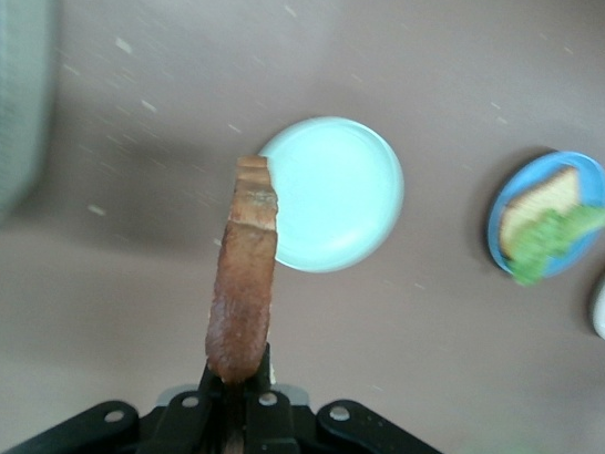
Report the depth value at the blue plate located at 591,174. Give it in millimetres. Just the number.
621

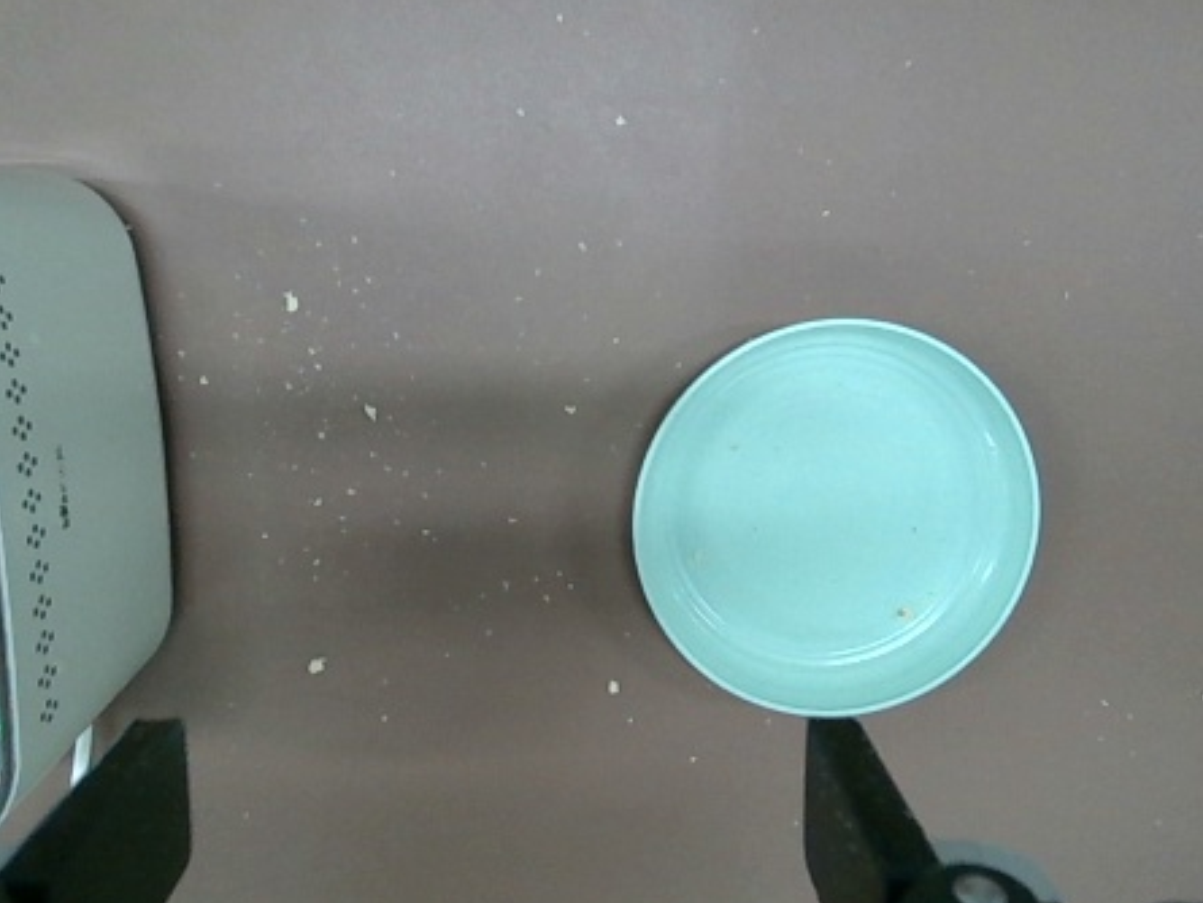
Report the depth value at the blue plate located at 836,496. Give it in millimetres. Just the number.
523

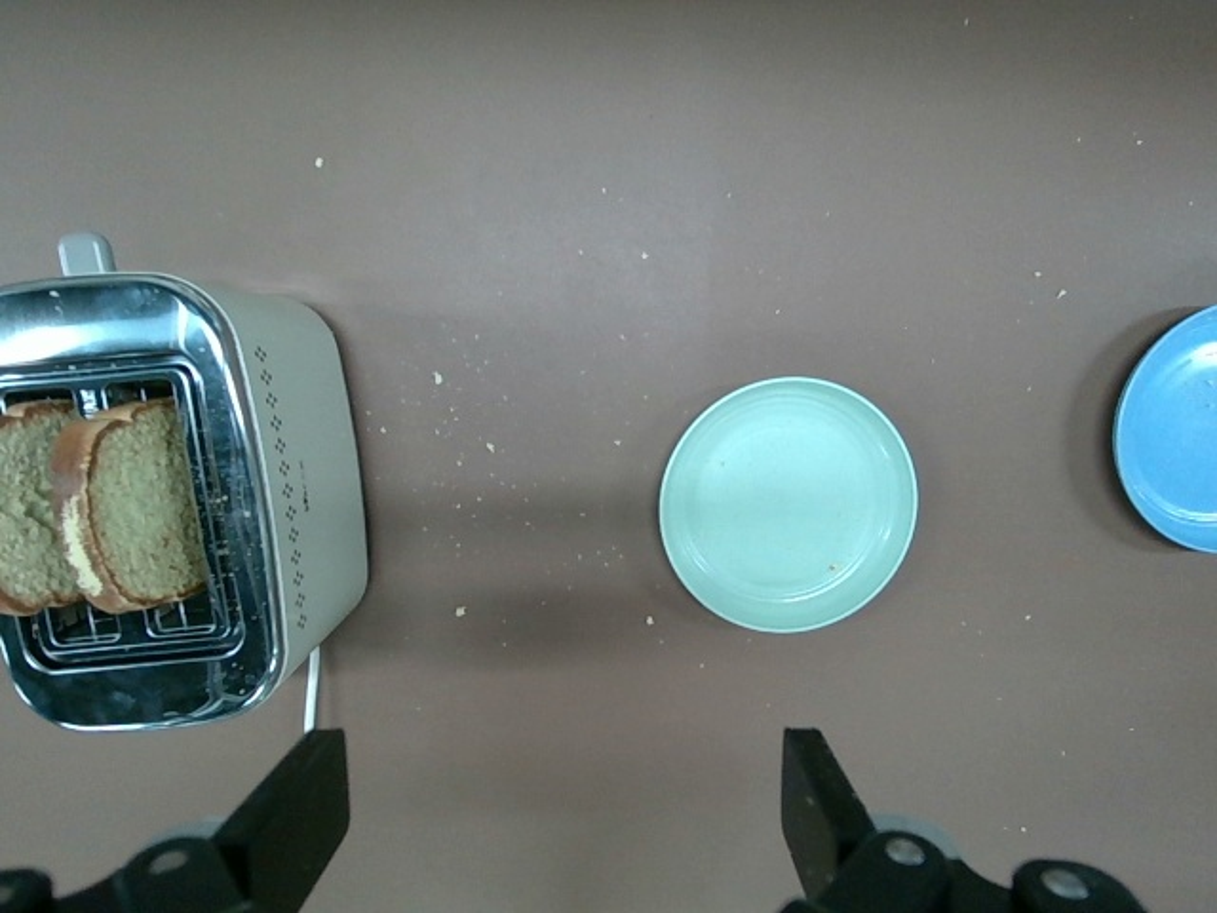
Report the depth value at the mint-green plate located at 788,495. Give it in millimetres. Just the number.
577

